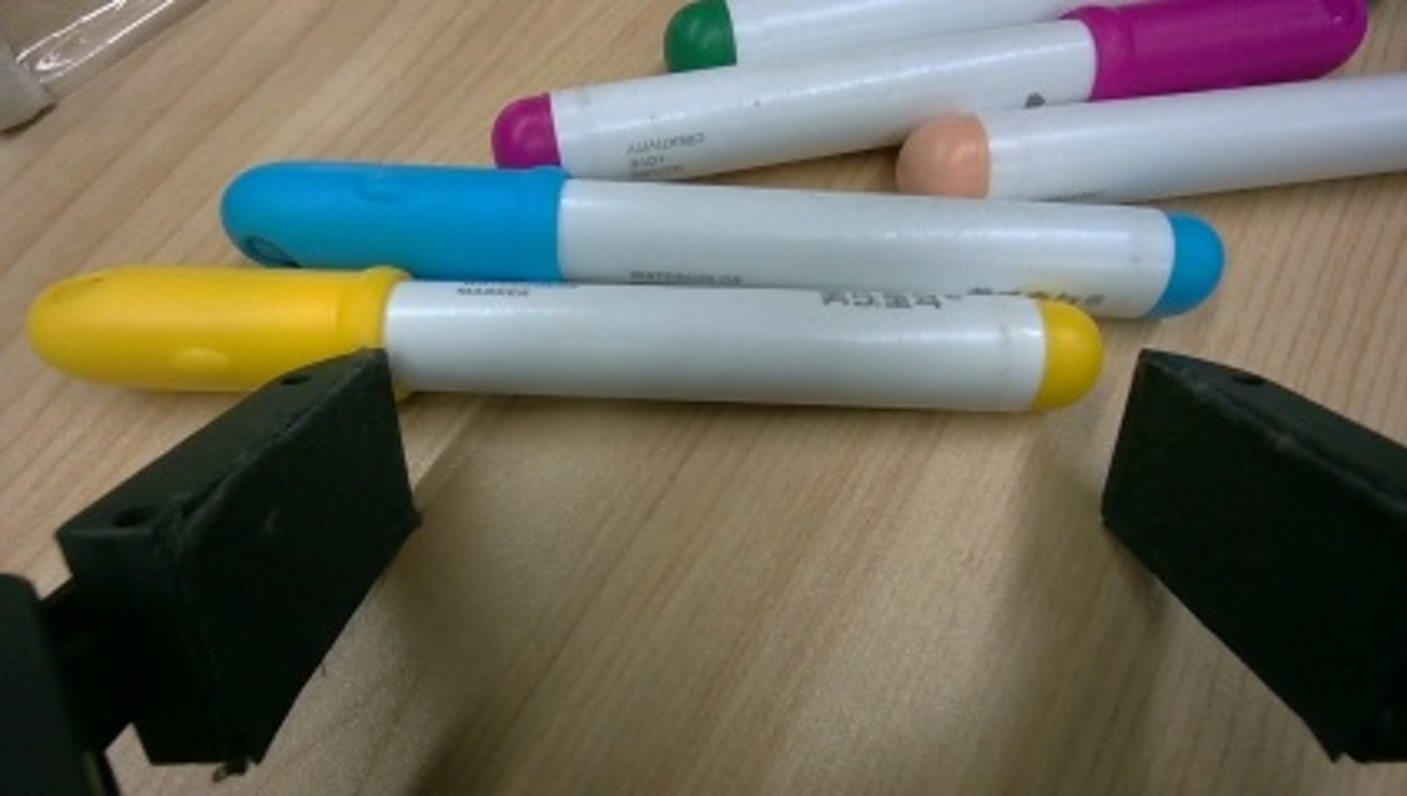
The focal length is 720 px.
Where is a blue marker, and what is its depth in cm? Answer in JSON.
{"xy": [446, 223], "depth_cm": 9.5}
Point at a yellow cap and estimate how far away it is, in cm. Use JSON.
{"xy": [154, 326], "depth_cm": 8.8}
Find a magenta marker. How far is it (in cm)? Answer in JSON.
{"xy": [715, 121], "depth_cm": 10.4}
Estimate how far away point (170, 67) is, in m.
0.12
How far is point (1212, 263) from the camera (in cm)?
9.5
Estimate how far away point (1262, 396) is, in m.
0.07
